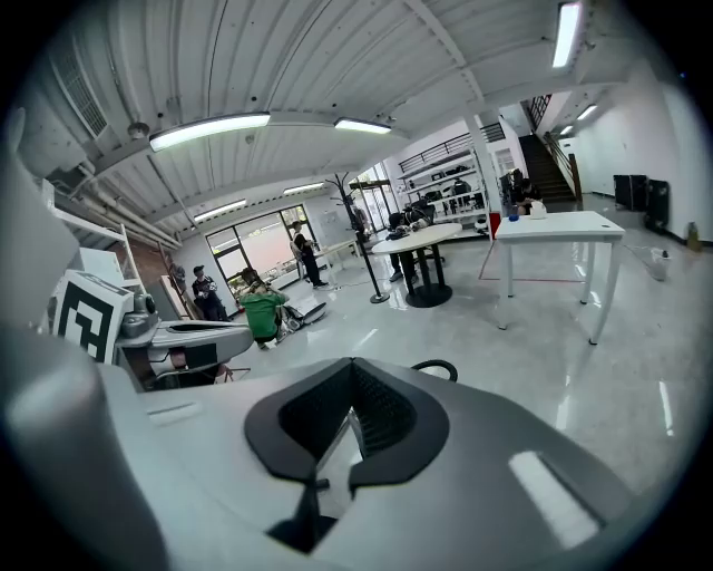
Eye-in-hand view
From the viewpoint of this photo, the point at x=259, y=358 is 1.86 m away.
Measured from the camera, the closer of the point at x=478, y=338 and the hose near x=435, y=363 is the hose near x=435, y=363.
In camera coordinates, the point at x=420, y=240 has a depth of 1.38 m.
